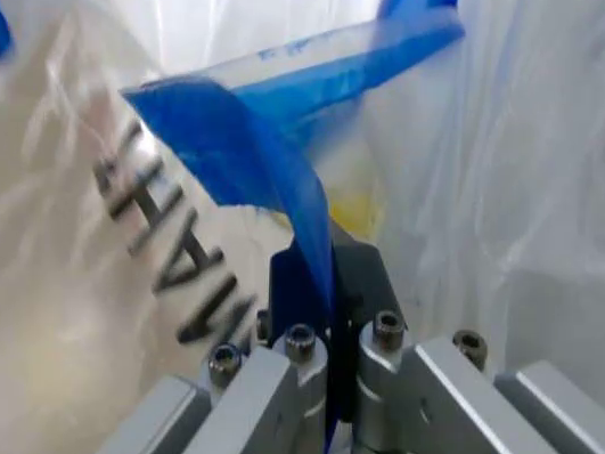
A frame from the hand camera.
- Compare the depth of the point at (522, 329) and the point at (299, 299); which is closer to the camera?
- the point at (299, 299)
- Camera-to-point at (400, 264) range?
- approximately 22.5 cm
- Depth to the point at (444, 275), please.
- approximately 21.7 cm
